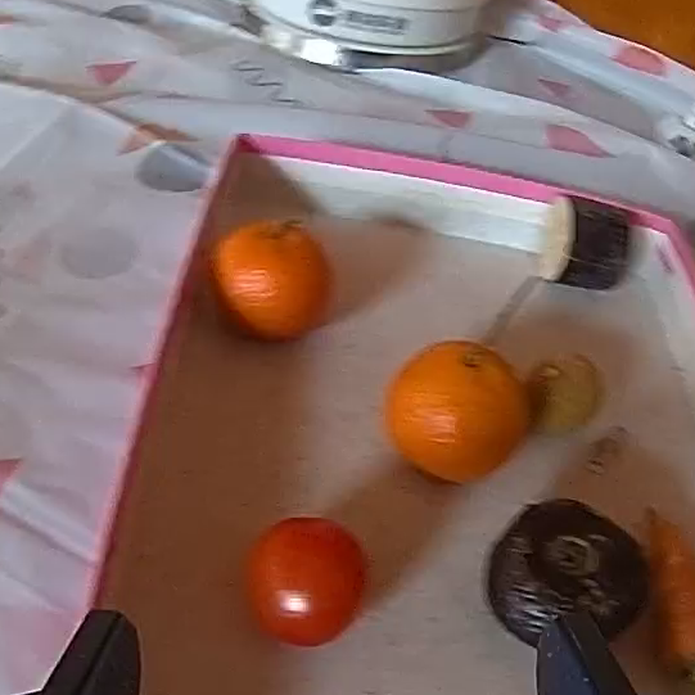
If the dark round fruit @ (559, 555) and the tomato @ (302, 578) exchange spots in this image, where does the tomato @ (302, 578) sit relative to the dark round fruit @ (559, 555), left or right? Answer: right
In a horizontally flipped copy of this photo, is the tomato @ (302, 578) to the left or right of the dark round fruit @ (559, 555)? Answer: right
